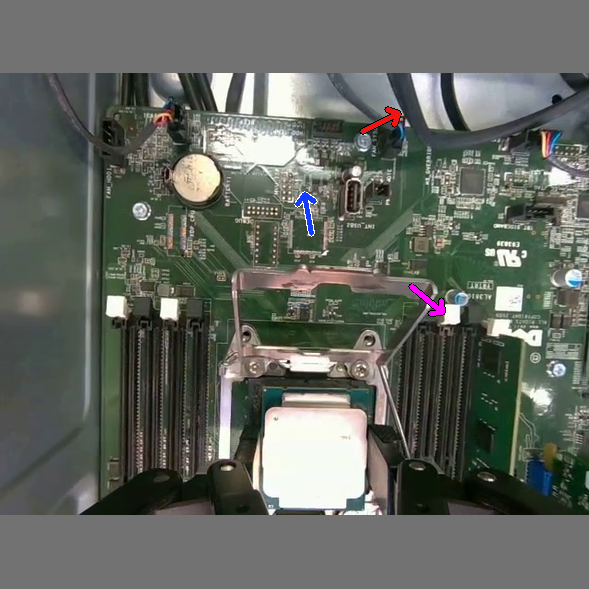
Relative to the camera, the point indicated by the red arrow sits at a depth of 174 mm.
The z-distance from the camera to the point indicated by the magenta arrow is 153 mm.
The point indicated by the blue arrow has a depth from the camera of 162 mm.
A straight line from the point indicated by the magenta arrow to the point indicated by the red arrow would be 98 mm long.
